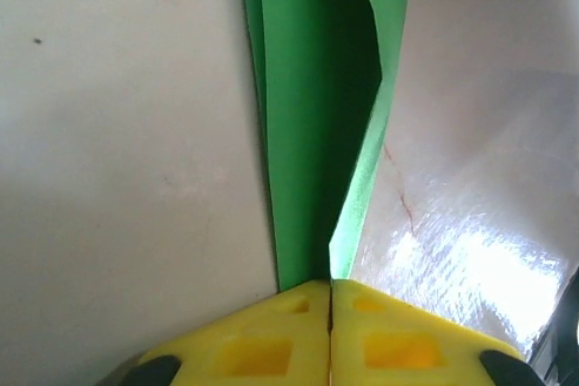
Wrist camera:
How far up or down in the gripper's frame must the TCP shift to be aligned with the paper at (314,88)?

Up by 42mm.

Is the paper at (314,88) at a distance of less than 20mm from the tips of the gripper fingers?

No.

